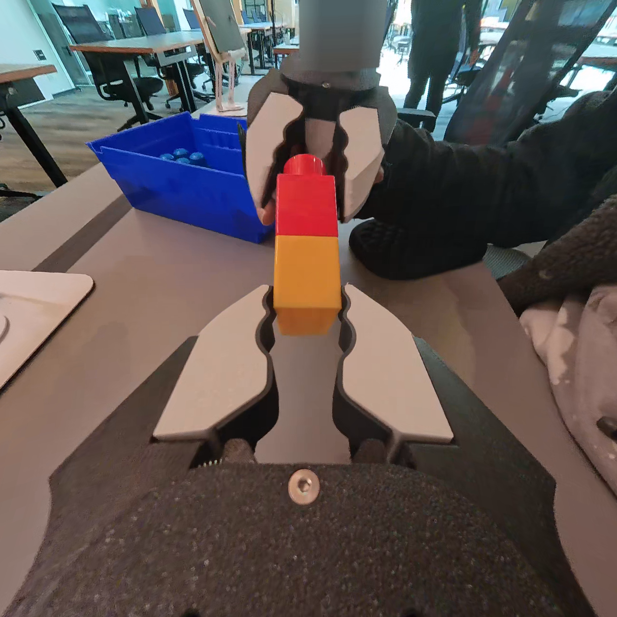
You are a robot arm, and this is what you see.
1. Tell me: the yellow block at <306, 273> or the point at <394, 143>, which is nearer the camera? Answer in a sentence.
The yellow block at <306, 273> and the point at <394, 143> differ in depth, and the closer of them is the yellow block at <306, 273>.
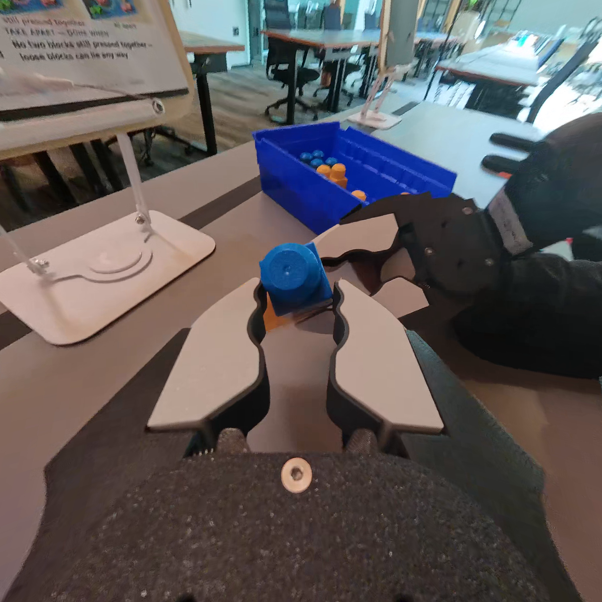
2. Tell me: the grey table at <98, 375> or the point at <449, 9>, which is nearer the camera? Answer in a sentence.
The grey table at <98, 375> and the point at <449, 9> differ in depth, and the closer of them is the grey table at <98, 375>.
